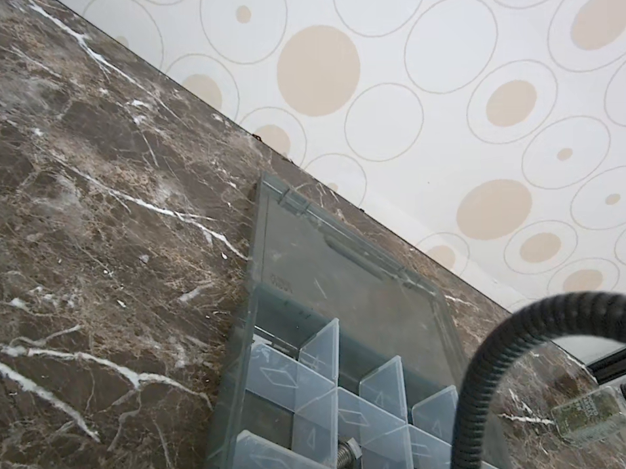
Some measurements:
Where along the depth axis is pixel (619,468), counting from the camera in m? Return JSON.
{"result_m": 0.682}
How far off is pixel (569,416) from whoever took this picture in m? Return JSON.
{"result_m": 0.628}
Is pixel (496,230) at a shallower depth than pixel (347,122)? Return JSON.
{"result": false}
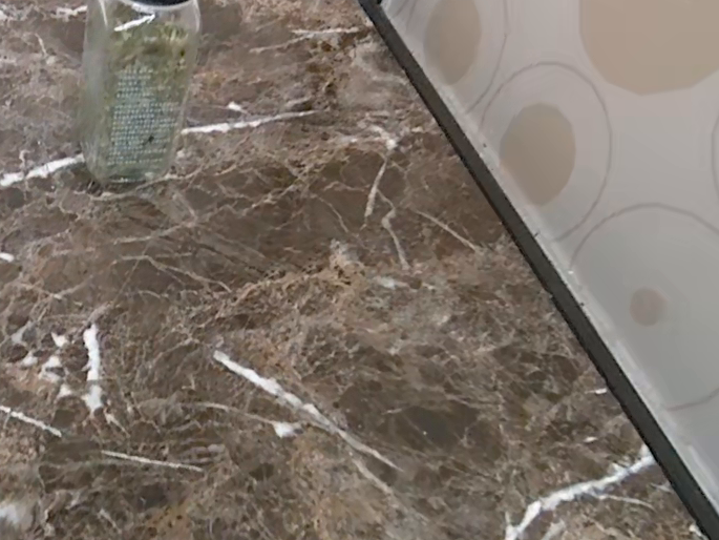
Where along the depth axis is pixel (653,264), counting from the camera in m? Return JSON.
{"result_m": 0.449}
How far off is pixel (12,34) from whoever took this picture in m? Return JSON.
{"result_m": 0.376}
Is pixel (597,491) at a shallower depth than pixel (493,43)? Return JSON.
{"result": true}
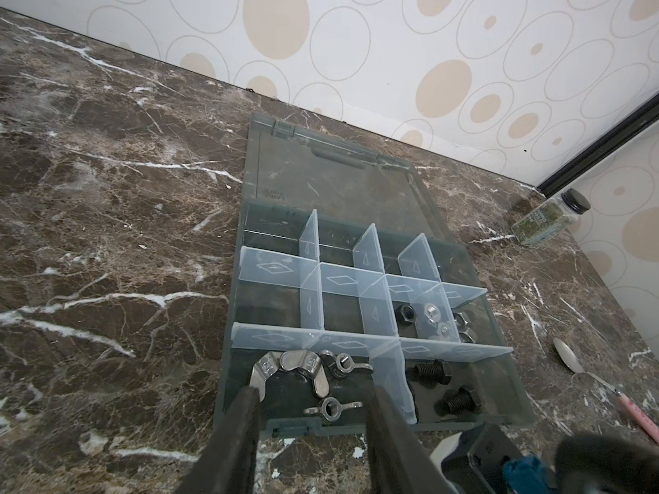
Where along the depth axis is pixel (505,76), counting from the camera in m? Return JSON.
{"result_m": 0.554}
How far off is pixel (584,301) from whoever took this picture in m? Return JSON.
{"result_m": 0.530}
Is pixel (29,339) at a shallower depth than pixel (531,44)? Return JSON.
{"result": true}
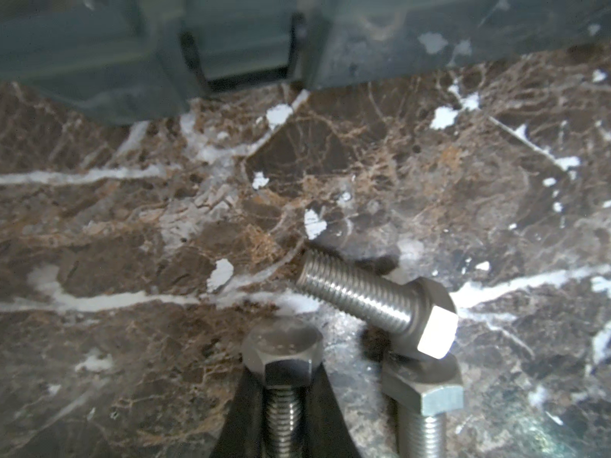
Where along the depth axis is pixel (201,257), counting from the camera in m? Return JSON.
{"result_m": 0.091}
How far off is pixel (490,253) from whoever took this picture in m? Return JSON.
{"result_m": 0.112}
